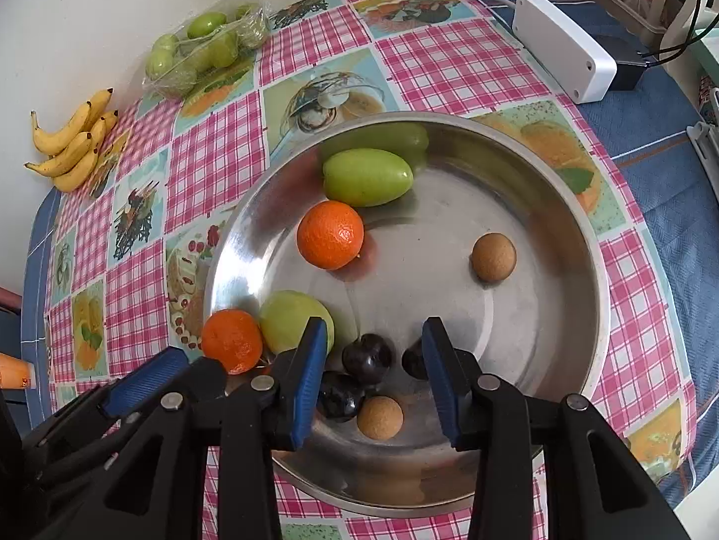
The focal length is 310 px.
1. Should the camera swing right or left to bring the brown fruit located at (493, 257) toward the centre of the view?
Right.
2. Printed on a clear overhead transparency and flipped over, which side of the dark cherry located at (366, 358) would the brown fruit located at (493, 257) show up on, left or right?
Left.
